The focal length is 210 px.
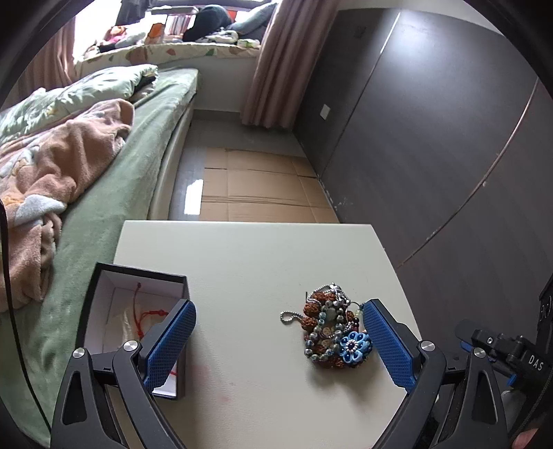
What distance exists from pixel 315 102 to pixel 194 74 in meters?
0.838

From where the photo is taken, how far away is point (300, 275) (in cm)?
28.9

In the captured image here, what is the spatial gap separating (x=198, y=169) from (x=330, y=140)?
76.9cm

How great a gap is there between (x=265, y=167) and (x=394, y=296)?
107.5cm

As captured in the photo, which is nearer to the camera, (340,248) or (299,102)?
(340,248)

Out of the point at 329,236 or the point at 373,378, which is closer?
the point at 373,378

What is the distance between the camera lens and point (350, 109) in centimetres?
92.3

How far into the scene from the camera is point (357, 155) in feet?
2.984

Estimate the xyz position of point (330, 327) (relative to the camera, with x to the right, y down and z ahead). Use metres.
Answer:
(0.065, 0.108, 0.241)

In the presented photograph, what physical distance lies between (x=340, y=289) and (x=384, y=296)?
90mm

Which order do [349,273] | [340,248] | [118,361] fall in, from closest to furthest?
[118,361] < [349,273] < [340,248]

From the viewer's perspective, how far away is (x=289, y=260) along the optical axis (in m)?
0.299

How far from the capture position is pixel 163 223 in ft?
0.905

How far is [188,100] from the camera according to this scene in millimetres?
850

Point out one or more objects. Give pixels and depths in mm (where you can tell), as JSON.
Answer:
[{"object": "black box", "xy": [138, 276], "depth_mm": 175}, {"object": "bed", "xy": [114, 193], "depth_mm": 281}, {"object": "table", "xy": [249, 252], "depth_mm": 290}, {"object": "red cord bracelet", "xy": [147, 319]}]

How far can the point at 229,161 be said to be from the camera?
3.791 ft

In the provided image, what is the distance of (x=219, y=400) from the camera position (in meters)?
0.166

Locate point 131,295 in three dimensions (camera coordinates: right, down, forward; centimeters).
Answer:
(-17.0, 6.4, 19.8)
